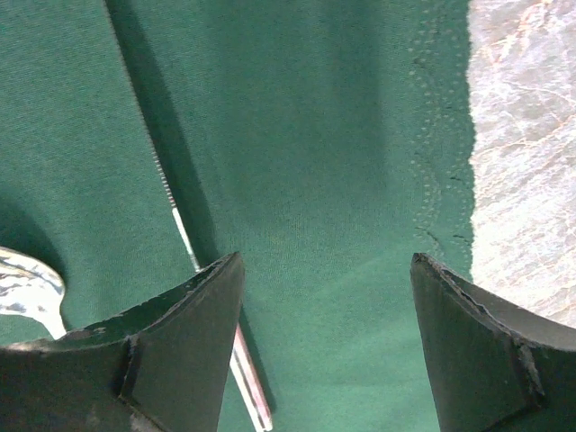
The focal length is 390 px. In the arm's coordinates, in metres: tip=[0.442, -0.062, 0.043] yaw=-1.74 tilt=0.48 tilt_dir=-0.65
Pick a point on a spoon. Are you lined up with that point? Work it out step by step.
Spoon: pixel (5, 283)
Where the gripper would land: (313, 228)
Gap right in the picture ≈ -0.115 m
Gap up in the picture ≈ -0.001 m
Picture right, in the arm's axes = (cos(yaw), sin(yaw)) = (cos(-1.74), sin(-1.74)) = (-0.168, -0.986)
Picture up, in the arm's axes = (-sin(yaw), cos(yaw)) = (0.986, -0.168)
Move = gap right × picture right + gap up × picture up = -0.115 × (-0.168, -0.986) + (-0.001) × (0.986, -0.168) = (0.018, 0.114) m
Target = tip + move = (0.442, -0.062) + (0.018, 0.114) = (0.460, 0.052) m
Distance to move = √(0.018² + 0.114²) = 0.115 m
Lined up (within 0.02 m)? 0.115 ≥ 0.02, so no
